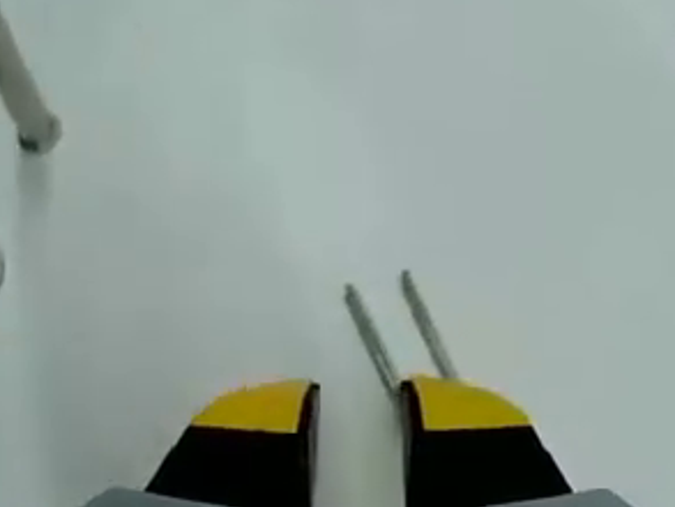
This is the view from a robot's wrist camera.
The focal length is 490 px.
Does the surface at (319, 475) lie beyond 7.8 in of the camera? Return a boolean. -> False
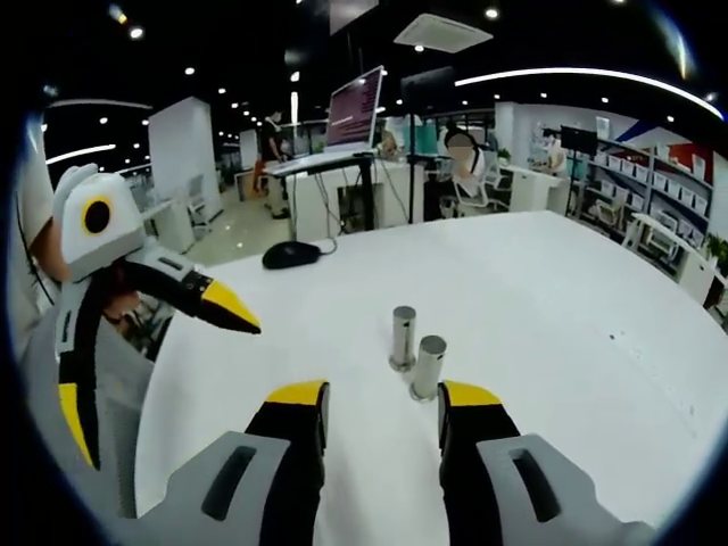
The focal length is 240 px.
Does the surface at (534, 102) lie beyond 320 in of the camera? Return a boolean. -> False
